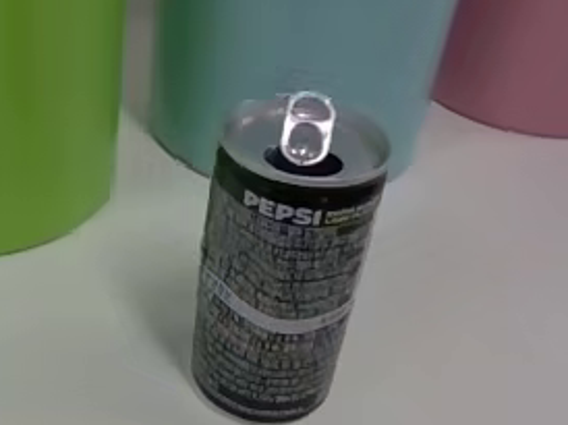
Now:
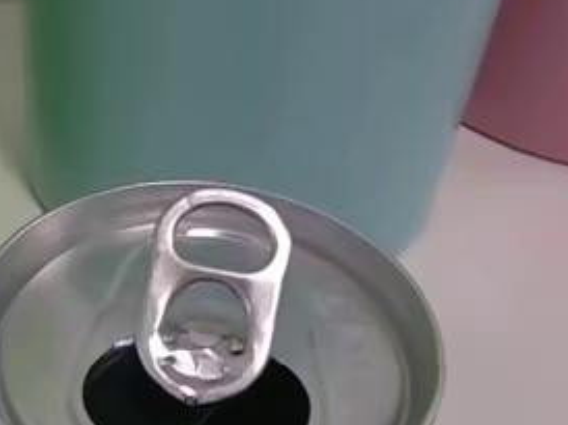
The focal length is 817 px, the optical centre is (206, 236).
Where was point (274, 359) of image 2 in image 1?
[329, 153]
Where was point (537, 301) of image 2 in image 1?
[474, 207]
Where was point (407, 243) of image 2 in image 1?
[392, 173]
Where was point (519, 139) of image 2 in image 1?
[472, 113]
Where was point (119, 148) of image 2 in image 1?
[218, 106]
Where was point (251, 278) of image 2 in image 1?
[321, 124]
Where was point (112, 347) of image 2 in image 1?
[271, 147]
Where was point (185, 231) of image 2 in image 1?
[294, 110]
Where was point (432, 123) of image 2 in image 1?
[406, 93]
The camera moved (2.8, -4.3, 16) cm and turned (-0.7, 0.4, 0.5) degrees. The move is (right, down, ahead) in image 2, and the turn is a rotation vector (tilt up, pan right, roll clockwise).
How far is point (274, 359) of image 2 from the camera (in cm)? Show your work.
Match in image 1: (329, 153)
Lens distortion: small
Without the rotation = (329, 153) rotated by (0.7, -0.4, -0.5) degrees = (323, 142)
Shift in y = 142 − 359 = -217 px
Pixels from centre = 142 − 236 = -94 px
Depth = (focal length × move down − pixels from centre × move ahead) / shift = (817 × (-4.3) − (-94) × 16) / (-217) = (-3513.1 − (-1504)) / (-217) = -2009.1 / (-217) = 9.3 cm
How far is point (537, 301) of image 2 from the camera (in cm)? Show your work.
Match in image 1: (474, 207)
Lens distortion: small
Without the rotation = (474, 207) rotated by (0.7, -0.4, -0.5) degrees = (468, 195)
Shift in y = 195 − 301 = -106 px
Pixels from centre = 195 − 236 = -41 px
Depth = (focal length × move down − pixels from centre × move ahead) / shift = (817 × (-4.3) − (-41) × 16) / (-106) = (-3513.1 − (-656)) / (-106) = -2857.1 / (-106) = 27.0 cm
